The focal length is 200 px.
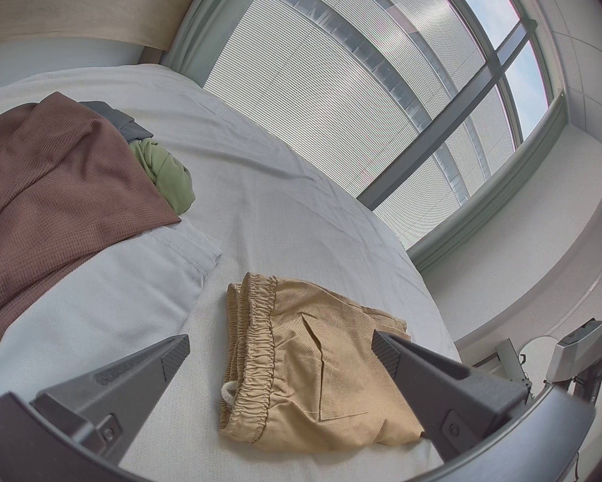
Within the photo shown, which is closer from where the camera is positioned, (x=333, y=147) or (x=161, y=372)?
(x=161, y=372)

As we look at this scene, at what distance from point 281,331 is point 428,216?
1.848m

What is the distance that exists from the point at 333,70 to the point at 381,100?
359mm

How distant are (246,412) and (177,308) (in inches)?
4.18

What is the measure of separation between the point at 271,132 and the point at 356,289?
3.370ft

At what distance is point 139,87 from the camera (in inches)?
13.93

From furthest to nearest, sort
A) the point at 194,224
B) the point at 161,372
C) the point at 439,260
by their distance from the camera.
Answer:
the point at 439,260
the point at 194,224
the point at 161,372

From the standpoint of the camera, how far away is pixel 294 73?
87.5cm

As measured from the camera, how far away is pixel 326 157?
1243 mm

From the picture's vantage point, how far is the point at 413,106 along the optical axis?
3.571 ft

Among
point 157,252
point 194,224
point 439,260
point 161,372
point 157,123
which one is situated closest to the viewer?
point 161,372

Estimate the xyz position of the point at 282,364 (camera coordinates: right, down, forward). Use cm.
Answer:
(-1.5, 11.0, 15.8)

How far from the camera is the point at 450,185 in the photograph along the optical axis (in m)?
1.423

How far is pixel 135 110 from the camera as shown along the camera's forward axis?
11.06 inches

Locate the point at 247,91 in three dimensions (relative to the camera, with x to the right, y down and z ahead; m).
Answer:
(-0.274, -0.824, 0.891)

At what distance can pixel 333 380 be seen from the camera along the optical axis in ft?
0.590

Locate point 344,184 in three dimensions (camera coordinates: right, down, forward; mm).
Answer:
(319, -413, 1406)

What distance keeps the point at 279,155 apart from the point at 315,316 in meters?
0.659

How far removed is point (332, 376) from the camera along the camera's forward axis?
0.589ft

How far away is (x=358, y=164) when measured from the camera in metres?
1.320

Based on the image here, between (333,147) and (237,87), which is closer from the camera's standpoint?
(237,87)

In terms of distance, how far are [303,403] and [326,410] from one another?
2.6cm
